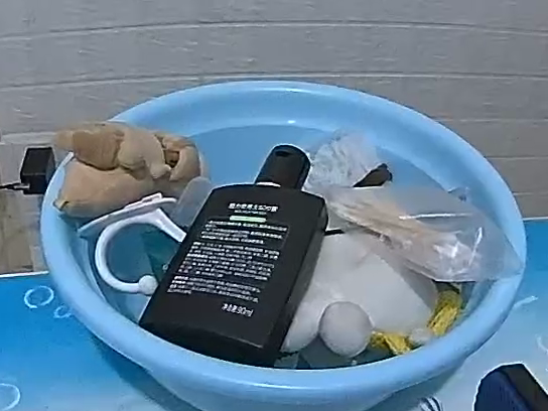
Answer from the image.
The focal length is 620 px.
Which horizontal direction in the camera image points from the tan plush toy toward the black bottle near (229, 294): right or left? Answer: Right
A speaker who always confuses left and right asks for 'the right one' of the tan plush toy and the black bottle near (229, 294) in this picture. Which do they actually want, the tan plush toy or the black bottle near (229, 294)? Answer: The tan plush toy
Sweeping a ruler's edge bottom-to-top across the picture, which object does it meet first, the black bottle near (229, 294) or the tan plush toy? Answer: The black bottle
